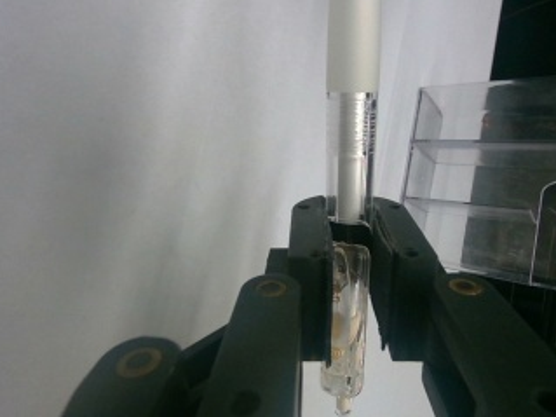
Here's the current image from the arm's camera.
What is the direct line distance between the spot at pixel 443,189 and the spot at pixel 443,281 in millimeters? Approximately 194 millimetres
Give me the depth of the spot at pixel 199,309. (in millimeters) Approximately 132 millimetres
Tell me the distance from the viewpoint to the spot at pixel 443,189. (in millimeters) Approximately 243 millimetres
